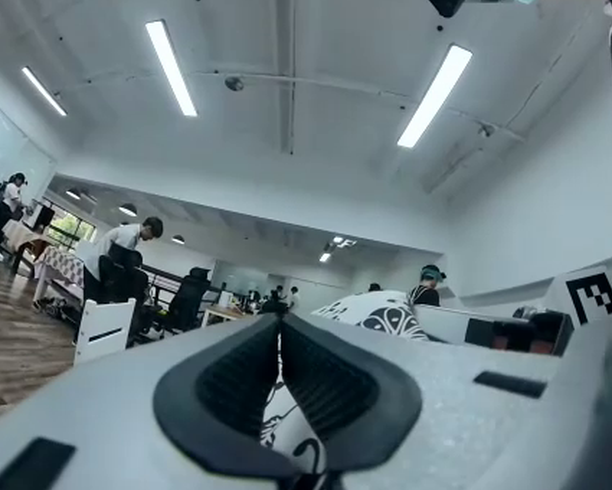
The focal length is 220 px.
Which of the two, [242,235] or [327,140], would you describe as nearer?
[327,140]

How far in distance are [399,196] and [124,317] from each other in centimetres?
376.1

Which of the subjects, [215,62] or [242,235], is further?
[242,235]

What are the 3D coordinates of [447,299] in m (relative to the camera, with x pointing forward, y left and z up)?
(3.276, -2.267, -0.913)

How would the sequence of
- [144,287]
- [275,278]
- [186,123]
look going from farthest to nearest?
[275,278] > [186,123] > [144,287]

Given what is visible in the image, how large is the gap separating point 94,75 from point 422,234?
643.9cm

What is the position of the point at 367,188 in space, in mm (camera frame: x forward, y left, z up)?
(3467, -1032, 915)

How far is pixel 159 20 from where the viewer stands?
99.2cm

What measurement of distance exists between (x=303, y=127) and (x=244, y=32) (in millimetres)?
1557

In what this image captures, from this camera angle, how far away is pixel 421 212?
135.34 inches

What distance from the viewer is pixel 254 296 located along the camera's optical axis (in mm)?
3797

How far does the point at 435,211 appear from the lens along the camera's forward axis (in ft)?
11.373

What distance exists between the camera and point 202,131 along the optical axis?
11.422ft

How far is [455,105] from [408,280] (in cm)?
360.1

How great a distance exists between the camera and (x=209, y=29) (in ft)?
5.469

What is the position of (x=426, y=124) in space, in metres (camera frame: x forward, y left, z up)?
(1.873, -1.256, 1.161)

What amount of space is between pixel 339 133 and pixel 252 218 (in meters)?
1.872

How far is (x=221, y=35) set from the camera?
1756 mm

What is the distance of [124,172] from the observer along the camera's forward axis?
3.151m

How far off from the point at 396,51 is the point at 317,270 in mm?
4665

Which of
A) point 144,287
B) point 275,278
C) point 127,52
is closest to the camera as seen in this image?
point 144,287

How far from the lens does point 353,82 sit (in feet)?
7.161

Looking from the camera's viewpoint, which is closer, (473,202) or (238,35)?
(238,35)
